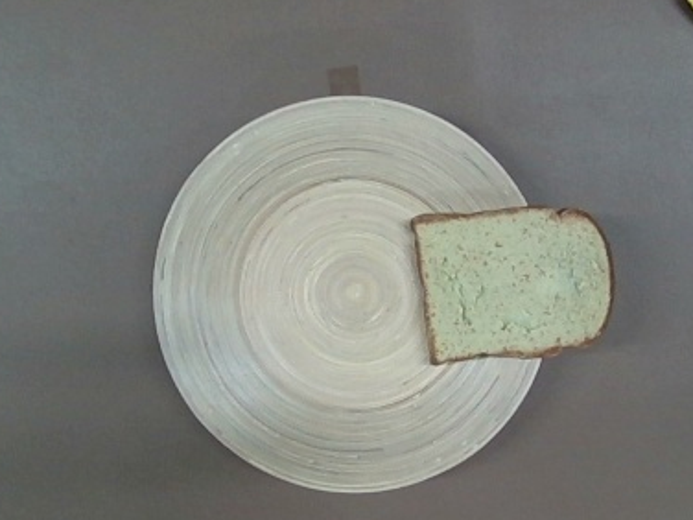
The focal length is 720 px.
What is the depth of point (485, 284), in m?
0.53
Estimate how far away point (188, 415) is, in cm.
59.4
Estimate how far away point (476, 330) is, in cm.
53.9
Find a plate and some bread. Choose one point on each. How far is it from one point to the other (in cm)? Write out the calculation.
Plate: pixel (286, 281), depth ≈ 56.3 cm
Bread: pixel (518, 281), depth ≈ 52.5 cm
Difference across the image ≈ 17.7 cm
Depth difference = 56.3 - 52.5 = 3.8 cm
Distance = √(difference across the image² + depth difference²) = √(17.7² + 3.8²) = 18.1 cm
